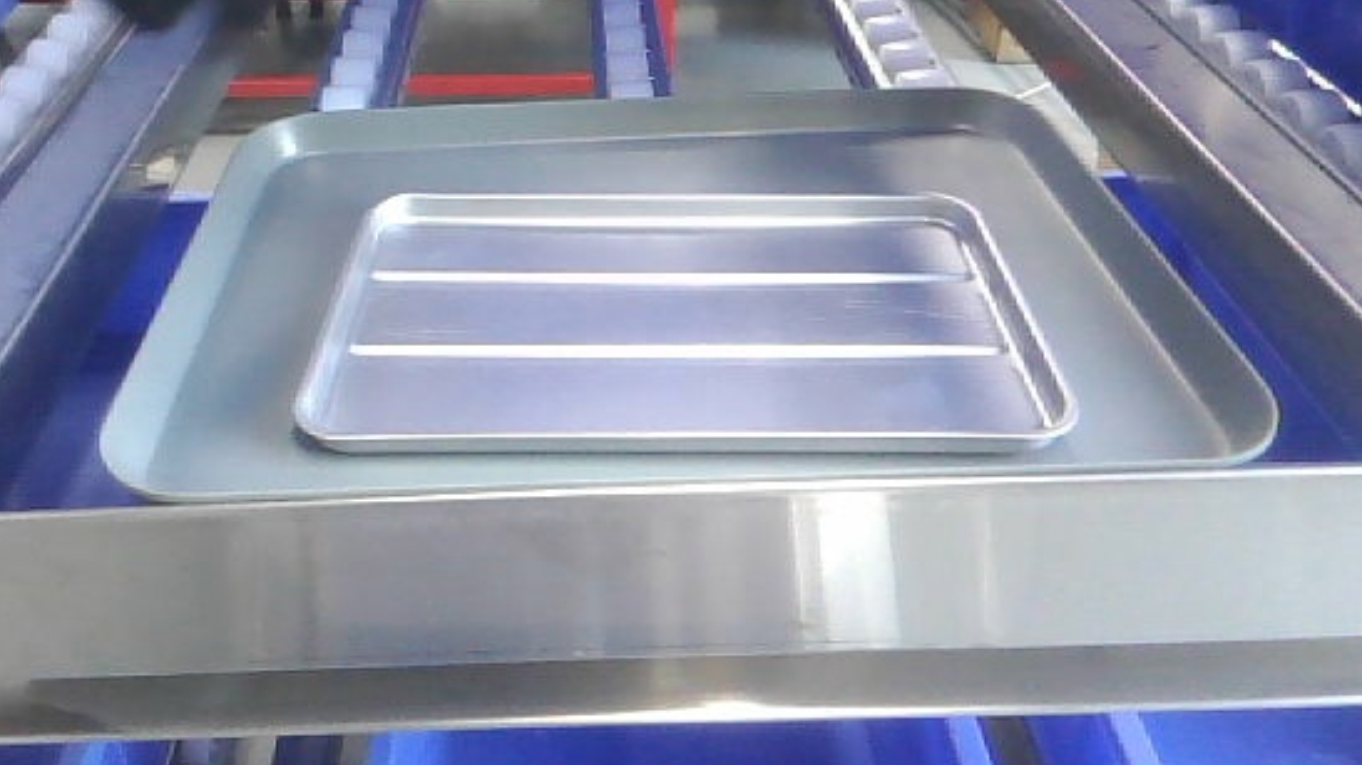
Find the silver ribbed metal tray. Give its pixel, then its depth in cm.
(448, 321), 43.3 cm
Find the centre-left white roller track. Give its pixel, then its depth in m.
(369, 58), 0.674 m
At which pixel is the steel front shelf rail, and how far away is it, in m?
(886, 597), 0.354 m
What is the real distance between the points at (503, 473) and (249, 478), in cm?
7.7
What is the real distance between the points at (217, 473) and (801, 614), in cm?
18.1
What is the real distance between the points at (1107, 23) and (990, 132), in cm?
13.4
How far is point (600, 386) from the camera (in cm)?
40.0
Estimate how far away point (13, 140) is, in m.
0.61
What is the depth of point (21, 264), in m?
0.45
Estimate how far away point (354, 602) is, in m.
0.51
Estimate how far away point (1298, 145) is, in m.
0.58
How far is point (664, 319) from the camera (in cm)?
43.1
